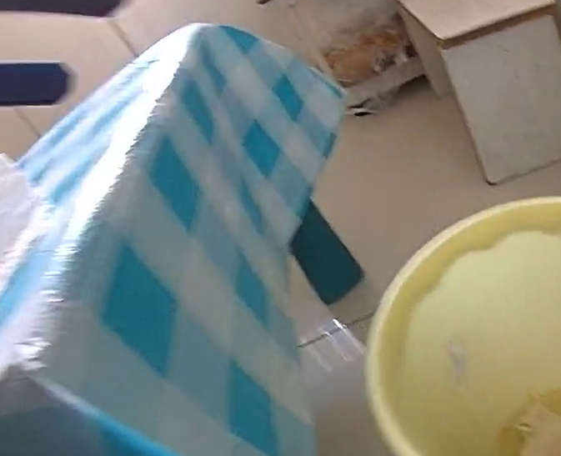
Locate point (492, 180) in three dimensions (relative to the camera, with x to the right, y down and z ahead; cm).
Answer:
(31.9, -8.3, 74.6)

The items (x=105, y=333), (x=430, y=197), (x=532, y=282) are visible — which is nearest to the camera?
(x=105, y=333)

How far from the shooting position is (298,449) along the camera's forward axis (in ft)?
1.134

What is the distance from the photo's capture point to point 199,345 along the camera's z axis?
29.6 centimetres

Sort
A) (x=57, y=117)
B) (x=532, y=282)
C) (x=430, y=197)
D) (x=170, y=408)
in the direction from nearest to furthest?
1. (x=170, y=408)
2. (x=532, y=282)
3. (x=430, y=197)
4. (x=57, y=117)

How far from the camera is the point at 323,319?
736 millimetres

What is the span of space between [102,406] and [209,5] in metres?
1.173

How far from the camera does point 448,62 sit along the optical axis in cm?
64.5

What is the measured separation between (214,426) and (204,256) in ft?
0.392

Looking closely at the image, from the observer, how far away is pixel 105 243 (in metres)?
0.249

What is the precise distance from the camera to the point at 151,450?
176 mm

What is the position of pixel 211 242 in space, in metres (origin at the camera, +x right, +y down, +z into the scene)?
(-0.049, 0.009, 0.367)

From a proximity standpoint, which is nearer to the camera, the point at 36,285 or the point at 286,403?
the point at 36,285

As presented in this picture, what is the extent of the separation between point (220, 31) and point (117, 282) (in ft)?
1.364

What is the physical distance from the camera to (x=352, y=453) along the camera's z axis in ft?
1.816

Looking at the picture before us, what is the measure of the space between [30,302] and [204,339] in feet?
0.400

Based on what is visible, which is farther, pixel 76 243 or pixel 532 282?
pixel 532 282

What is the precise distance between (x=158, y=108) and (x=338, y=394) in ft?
1.410

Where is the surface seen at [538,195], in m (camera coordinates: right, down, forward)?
(0.369, -0.061, 0.684)

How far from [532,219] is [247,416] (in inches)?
9.25

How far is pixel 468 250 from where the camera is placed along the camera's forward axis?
13.69 inches

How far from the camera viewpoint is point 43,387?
0.174 metres

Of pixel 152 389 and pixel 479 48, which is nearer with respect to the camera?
pixel 152 389
